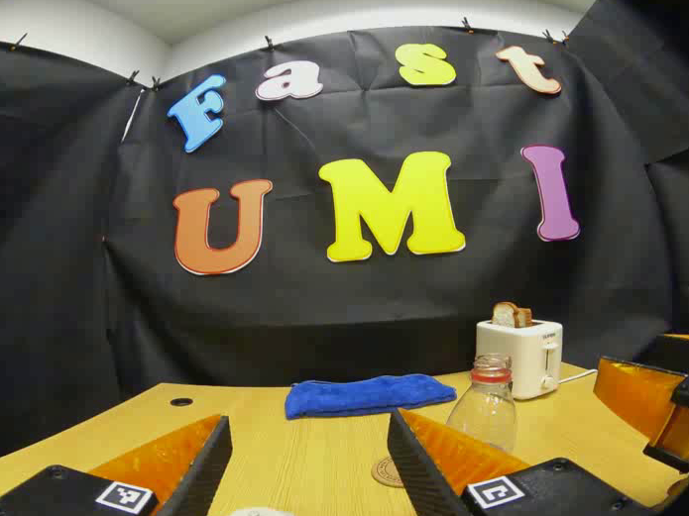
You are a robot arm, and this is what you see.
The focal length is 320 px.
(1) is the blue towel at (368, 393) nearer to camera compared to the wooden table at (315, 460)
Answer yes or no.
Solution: No.
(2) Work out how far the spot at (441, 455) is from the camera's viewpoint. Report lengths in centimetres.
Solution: 9.4cm.
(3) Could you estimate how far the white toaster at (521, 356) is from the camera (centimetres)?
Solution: 50.1cm.
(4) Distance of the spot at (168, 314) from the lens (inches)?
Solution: 31.0in.
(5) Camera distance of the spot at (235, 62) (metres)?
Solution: 0.986m.
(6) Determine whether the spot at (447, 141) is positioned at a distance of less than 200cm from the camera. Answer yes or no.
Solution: Yes.
